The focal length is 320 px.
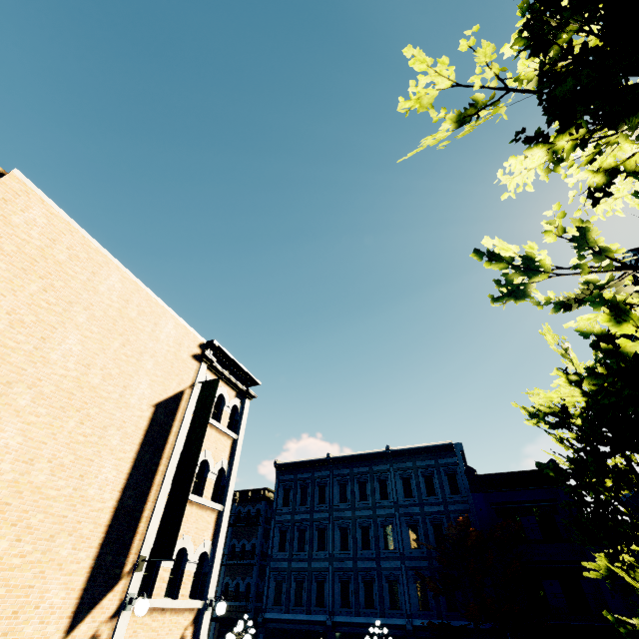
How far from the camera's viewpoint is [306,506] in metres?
25.4

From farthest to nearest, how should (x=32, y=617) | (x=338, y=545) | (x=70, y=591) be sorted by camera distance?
1. (x=338, y=545)
2. (x=70, y=591)
3. (x=32, y=617)

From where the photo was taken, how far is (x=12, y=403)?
21.3ft

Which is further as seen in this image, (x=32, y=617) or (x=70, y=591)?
(x=70, y=591)

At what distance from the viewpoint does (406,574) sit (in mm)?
20281

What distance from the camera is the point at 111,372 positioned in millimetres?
8594

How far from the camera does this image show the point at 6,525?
19.6ft

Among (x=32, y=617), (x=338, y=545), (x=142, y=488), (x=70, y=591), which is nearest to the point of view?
(x=32, y=617)

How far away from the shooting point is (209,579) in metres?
9.89

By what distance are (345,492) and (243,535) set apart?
991 centimetres

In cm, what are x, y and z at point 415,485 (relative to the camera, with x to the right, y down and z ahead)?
(699, 1206, 2317)

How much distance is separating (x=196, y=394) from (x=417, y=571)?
57.5 feet

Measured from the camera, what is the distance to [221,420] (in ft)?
40.4

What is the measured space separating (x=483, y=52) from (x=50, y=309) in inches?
378

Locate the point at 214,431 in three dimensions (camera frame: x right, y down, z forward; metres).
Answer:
(-3.90, 4.16, 11.82)

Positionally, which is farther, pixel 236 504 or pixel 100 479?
pixel 236 504

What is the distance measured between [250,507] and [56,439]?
25331 millimetres

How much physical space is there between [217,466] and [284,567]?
57.0 feet

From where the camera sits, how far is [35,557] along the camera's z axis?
623cm

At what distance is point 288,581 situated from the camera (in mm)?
22594

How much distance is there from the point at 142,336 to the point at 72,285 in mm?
2322

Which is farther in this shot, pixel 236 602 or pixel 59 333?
pixel 236 602

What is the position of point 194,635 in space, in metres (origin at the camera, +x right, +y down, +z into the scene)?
(-3.55, 8.95, 9.05)
